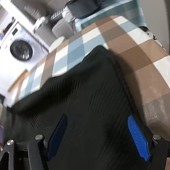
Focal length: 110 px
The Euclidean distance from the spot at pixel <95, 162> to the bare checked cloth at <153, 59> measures 0.21 m.
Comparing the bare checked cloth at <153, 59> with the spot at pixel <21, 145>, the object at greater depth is the bare checked cloth at <153, 59>.
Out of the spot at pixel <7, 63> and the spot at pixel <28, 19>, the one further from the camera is the spot at pixel <7, 63>.
